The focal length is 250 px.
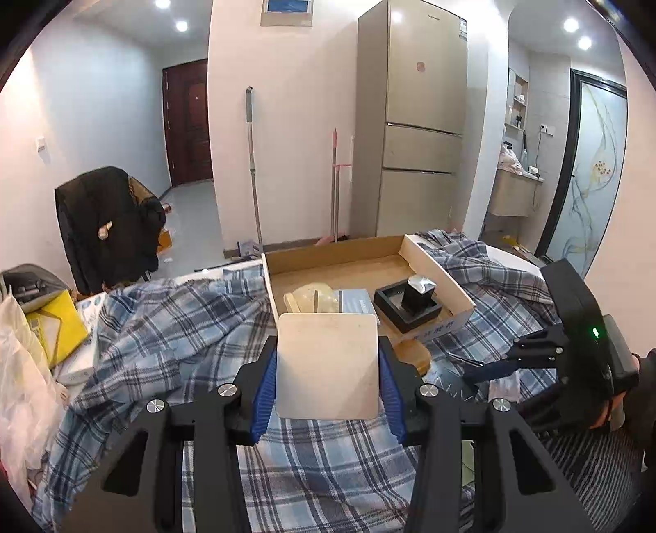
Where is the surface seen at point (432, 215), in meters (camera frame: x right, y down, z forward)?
(0.653, -0.384, 1.451)

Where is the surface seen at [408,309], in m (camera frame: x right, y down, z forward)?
(0.103, 0.042, 0.311)

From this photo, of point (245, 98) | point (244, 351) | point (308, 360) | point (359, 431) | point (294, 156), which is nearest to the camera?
point (308, 360)

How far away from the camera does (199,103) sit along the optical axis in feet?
9.30

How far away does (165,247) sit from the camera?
1.85 m

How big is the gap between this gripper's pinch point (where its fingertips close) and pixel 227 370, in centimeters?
16.9

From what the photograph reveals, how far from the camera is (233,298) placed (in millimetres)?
318

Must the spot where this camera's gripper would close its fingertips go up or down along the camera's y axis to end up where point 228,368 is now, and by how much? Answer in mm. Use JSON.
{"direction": "down", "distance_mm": 65}

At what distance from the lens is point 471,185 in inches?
57.75

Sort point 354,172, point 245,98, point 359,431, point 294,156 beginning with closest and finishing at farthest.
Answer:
point 359,431
point 245,98
point 294,156
point 354,172

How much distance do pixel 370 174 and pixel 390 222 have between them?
30.3cm

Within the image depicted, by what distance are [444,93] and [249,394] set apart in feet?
4.97

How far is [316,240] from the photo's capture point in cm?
186.7

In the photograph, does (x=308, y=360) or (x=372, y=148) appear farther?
(x=372, y=148)

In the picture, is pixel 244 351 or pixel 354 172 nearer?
pixel 244 351

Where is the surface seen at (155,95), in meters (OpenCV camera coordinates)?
(-2.569, -2.704, 2.329)

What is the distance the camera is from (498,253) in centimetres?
48.7

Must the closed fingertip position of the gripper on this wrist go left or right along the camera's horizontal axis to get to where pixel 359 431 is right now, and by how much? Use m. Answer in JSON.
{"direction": "right", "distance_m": 0.029}

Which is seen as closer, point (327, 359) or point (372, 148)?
point (327, 359)

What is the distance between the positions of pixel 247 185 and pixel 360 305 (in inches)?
57.84

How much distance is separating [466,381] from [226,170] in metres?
1.63

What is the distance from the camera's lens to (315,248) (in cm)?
37.0

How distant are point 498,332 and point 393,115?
115.9 cm

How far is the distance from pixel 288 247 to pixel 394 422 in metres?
1.82

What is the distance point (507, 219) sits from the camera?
2.23 m

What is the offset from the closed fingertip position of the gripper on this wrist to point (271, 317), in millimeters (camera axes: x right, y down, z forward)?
(-70, 16, 174)

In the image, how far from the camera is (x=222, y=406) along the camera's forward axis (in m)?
0.07
